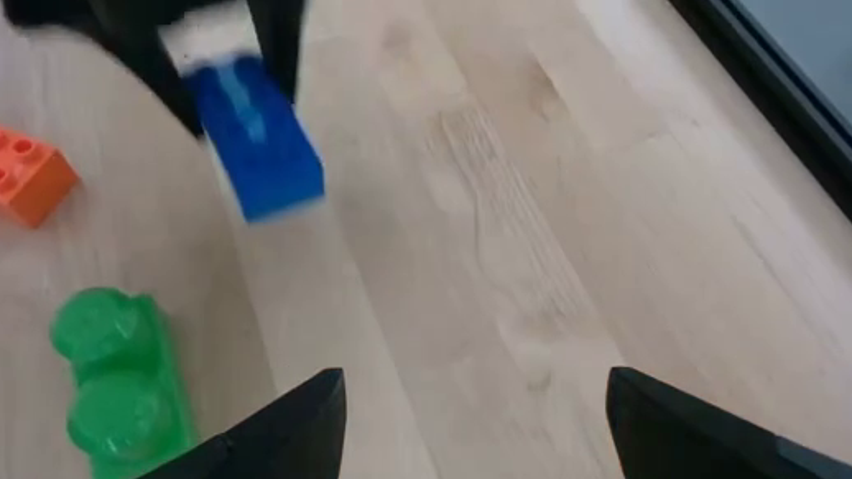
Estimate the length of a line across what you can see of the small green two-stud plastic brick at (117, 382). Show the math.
True size: about 3.1 cm
Edges: (78, 393), (175, 367)
Size in the image = sqrt((175 - 78)^2 + (393 - 367)^2) = 100 px
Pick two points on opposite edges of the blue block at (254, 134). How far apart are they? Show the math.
True size: about 3.2 cm
Edges: (217, 152), (295, 116)
Size in the image = sqrt((295 - 217)^2 + (152 - 116)^2) = 86 px
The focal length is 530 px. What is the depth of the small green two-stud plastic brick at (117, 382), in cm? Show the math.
Depth = focal length * true size / size in the image = 530 * 3.1 / 100 = 16.4 cm
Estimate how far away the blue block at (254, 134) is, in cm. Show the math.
Depth = focal length * true size / size in the image = 530 * 3.2 / 86 = 19.7 cm
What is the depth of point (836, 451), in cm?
21.6
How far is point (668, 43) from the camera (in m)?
0.317
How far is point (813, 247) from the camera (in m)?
0.261
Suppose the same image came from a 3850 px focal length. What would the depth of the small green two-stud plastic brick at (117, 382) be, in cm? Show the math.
Depth = focal length * true size / size in the image = 3850 * 3.1 / 100 = 119.3 cm
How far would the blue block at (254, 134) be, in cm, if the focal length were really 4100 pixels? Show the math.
Depth = focal length * true size / size in the image = 4100 * 3.2 / 86 = 152.6 cm
